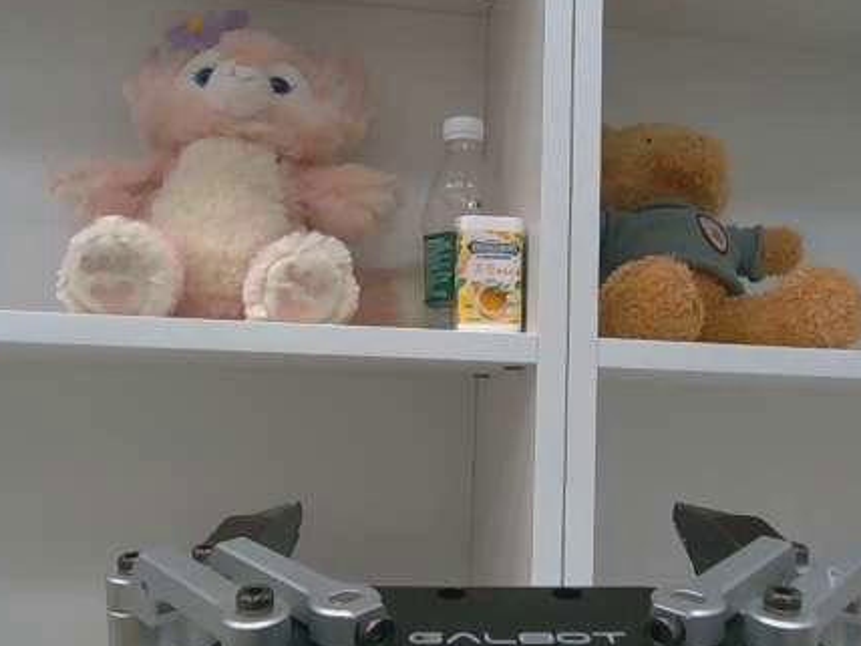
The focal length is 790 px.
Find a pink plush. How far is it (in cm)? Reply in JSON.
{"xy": [230, 226], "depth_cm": 54.9}
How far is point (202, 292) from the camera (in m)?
0.543
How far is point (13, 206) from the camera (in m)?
0.673
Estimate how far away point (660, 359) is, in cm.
49.1
